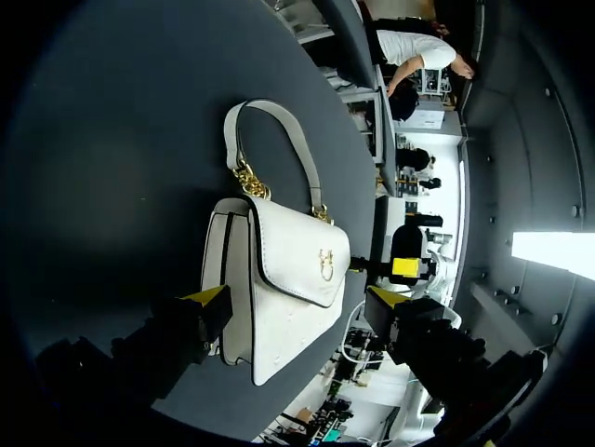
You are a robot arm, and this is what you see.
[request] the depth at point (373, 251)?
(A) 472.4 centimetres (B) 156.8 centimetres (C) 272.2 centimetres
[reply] B
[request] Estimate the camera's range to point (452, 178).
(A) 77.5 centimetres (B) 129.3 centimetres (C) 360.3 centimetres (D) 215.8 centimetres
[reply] C
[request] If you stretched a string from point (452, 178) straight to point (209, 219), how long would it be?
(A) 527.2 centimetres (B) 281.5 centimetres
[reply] A
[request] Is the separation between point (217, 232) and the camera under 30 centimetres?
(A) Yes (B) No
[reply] A
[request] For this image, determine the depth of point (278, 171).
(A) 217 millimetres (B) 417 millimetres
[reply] A
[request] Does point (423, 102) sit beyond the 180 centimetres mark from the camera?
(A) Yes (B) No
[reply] A
